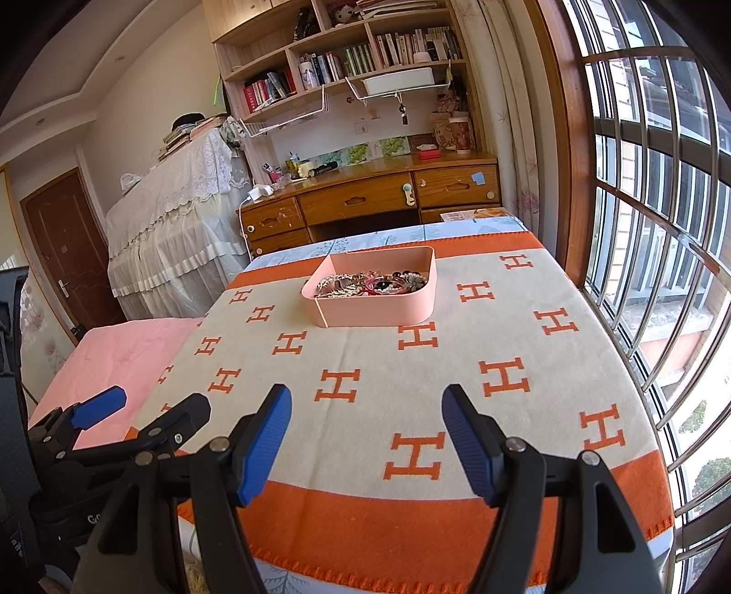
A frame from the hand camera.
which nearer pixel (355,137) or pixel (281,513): pixel (281,513)
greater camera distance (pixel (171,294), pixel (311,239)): pixel (171,294)
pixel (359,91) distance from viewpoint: 0.99 meters
